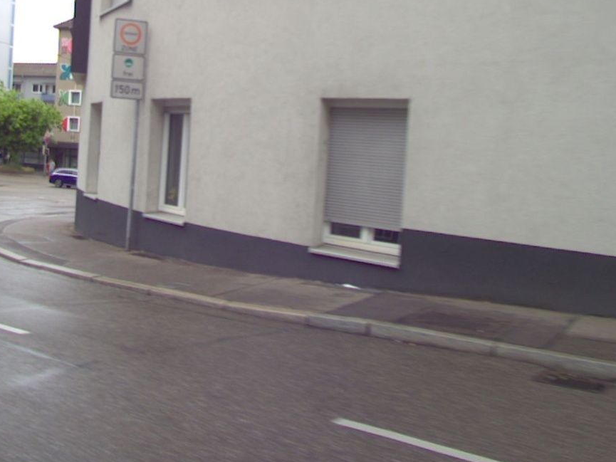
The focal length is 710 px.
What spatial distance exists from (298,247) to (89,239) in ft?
19.1

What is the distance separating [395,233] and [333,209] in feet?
2.80

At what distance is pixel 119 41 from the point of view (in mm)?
11814

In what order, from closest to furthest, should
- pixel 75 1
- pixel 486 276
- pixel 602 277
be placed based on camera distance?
pixel 602 277, pixel 486 276, pixel 75 1

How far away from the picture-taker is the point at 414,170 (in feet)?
29.5

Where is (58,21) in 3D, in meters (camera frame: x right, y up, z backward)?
(-26.58, 21.79, -71.53)

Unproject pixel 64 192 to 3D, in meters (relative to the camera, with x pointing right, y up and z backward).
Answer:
(-14.60, 2.11, -41.19)

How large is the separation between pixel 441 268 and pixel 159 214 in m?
5.42

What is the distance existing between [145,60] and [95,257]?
3506 millimetres

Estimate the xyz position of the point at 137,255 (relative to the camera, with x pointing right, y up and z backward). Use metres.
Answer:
(-2.81, -0.43, -11.61)

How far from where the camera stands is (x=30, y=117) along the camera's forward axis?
212 ft

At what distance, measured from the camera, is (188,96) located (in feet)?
38.4

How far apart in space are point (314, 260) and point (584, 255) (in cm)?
320

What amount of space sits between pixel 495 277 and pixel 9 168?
64.9 m

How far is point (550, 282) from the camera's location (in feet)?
27.4

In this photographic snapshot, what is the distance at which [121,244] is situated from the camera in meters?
13.0

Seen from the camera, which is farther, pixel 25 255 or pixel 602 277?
pixel 25 255

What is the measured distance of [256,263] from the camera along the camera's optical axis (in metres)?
10.4

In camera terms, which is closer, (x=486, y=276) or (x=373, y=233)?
(x=486, y=276)

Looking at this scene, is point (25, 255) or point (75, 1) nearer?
point (25, 255)

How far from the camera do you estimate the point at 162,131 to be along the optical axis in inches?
481

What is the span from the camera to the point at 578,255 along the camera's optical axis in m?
8.16

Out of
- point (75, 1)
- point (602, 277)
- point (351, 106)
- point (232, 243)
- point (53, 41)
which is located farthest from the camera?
point (53, 41)
